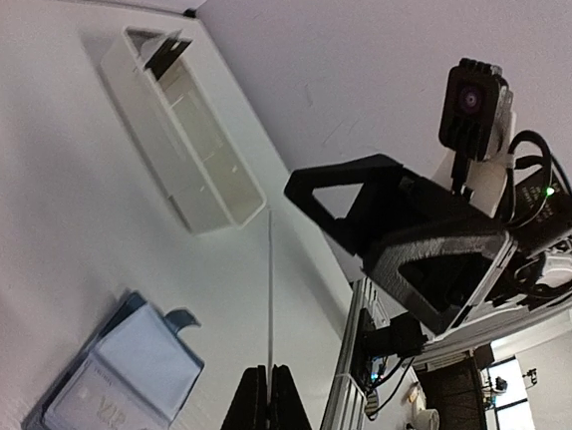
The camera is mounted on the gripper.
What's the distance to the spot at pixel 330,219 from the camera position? About 188 millimetres
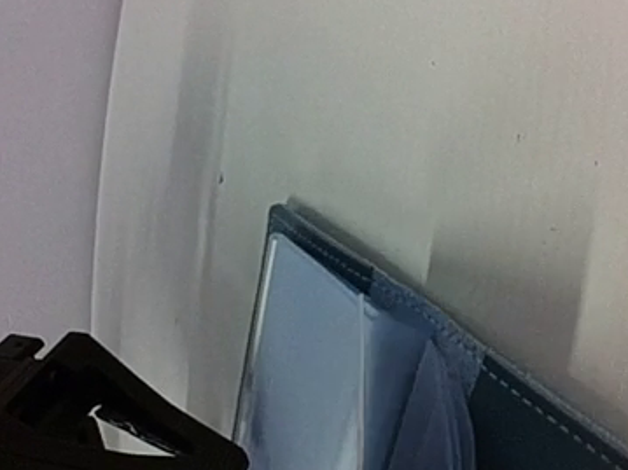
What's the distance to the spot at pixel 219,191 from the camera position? About 247 millimetres
